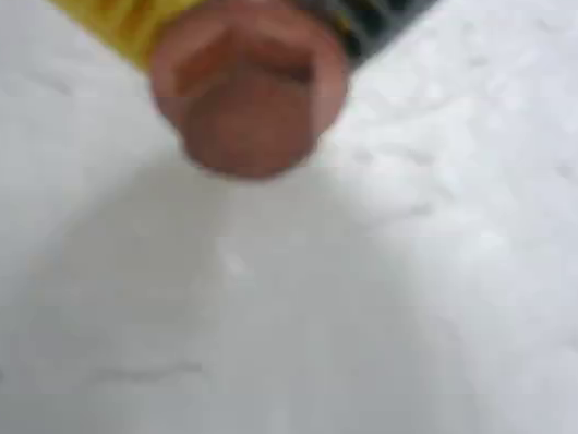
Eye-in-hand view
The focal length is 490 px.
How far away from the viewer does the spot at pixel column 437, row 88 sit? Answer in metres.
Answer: Approx. 0.137 metres
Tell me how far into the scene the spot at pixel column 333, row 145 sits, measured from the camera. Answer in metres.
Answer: Approx. 0.144 metres
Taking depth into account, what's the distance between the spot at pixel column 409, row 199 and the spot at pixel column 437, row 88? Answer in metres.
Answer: Approx. 0.033 metres
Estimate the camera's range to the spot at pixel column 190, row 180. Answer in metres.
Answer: Approx. 0.149 metres
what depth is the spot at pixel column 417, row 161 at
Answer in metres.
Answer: Approx. 0.146 metres
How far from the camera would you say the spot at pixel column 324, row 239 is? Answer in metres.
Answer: Approx. 0.156 metres
